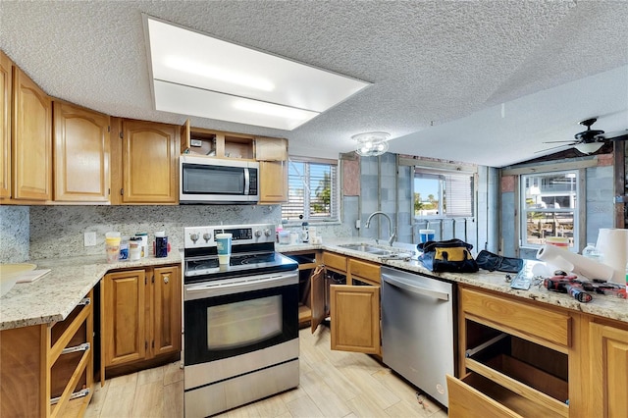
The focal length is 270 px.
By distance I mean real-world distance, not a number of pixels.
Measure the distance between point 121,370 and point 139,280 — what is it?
0.71 meters

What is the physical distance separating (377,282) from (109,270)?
2.00m

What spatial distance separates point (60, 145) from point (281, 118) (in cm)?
156

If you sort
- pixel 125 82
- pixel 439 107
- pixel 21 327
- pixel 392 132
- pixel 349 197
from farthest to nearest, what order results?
1. pixel 349 197
2. pixel 392 132
3. pixel 439 107
4. pixel 125 82
5. pixel 21 327

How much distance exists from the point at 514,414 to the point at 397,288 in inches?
35.9

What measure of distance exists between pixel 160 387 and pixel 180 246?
46.7 inches

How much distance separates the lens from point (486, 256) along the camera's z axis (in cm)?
182

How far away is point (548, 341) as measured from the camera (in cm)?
126

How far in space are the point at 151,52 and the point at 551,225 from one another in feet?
21.3

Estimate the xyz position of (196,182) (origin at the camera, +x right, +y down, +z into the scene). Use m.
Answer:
(-1.06, -0.23, 2.46)

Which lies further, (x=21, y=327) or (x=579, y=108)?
(x=579, y=108)

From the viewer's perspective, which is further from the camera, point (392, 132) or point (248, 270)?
point (392, 132)

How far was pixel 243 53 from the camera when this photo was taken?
1.31 metres

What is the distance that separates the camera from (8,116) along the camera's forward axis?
1.41 metres

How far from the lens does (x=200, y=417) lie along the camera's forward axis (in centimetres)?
163

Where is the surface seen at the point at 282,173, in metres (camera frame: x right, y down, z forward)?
(-0.34, -0.38, 2.93)

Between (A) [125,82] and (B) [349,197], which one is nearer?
(A) [125,82]

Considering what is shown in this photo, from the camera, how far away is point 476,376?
156 cm

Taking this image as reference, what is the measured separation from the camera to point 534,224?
5.33 m

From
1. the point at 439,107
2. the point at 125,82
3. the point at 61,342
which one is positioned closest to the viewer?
the point at 61,342

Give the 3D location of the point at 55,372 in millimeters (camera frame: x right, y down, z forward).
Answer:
(-1256, 794, 1327)

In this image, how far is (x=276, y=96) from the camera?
1.81 m

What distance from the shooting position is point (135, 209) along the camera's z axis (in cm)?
255
